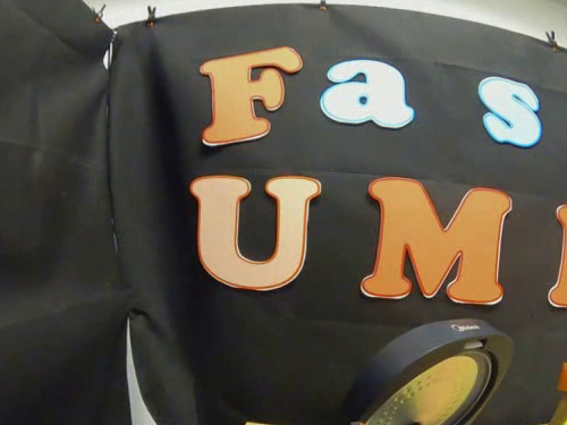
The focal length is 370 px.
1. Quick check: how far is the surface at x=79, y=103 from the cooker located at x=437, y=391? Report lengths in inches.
About 40.1 in.
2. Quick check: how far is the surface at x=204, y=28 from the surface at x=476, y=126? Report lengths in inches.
About 32.1 in.
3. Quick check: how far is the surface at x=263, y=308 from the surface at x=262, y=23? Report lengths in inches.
About 36.0 in.
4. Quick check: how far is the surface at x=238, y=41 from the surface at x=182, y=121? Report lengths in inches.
About 12.6 in.
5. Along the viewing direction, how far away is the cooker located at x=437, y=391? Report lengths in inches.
About 13.6 in.
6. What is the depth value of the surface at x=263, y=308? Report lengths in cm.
About 85.9 cm.
